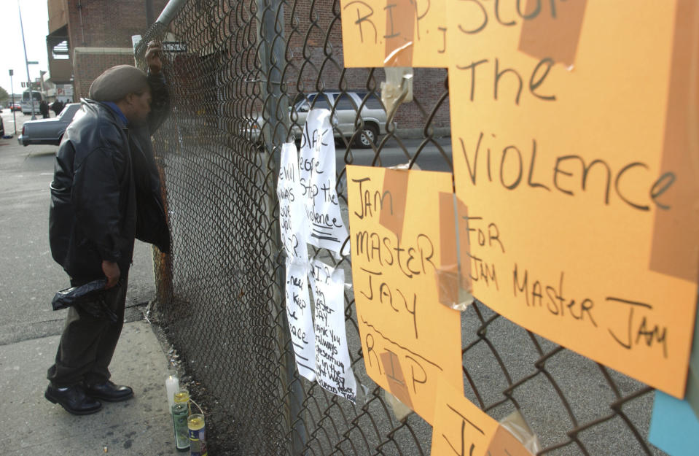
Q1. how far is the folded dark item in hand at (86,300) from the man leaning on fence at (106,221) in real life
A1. Around 0.41m.

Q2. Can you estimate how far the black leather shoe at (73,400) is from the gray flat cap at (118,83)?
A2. 1.50m or so.

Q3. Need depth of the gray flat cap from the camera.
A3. It's 3.51m away.

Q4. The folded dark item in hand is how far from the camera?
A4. Roughly 3.44m.

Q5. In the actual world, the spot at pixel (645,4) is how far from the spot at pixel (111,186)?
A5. I'd say 2.46m.

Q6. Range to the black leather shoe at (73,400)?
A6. That's 3.55m.

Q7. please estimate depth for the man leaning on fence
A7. The camera is 3.30m from the man leaning on fence.

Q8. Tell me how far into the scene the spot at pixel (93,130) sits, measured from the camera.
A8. About 3.31m from the camera.

